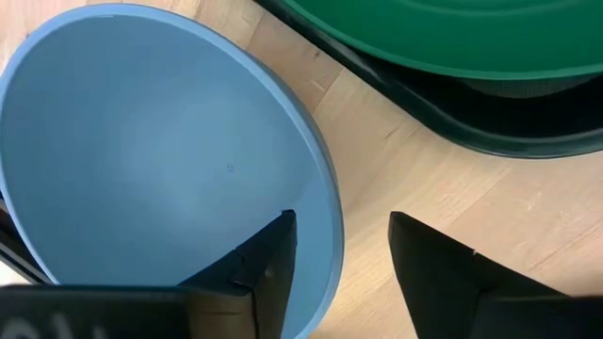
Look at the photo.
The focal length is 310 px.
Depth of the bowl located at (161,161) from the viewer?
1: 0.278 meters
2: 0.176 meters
2
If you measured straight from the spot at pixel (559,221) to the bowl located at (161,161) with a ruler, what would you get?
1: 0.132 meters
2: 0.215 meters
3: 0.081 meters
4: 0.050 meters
2
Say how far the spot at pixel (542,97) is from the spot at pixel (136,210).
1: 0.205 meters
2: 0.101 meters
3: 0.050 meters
1
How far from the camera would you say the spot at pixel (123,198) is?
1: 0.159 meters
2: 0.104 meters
1
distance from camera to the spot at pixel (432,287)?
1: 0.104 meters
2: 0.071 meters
2
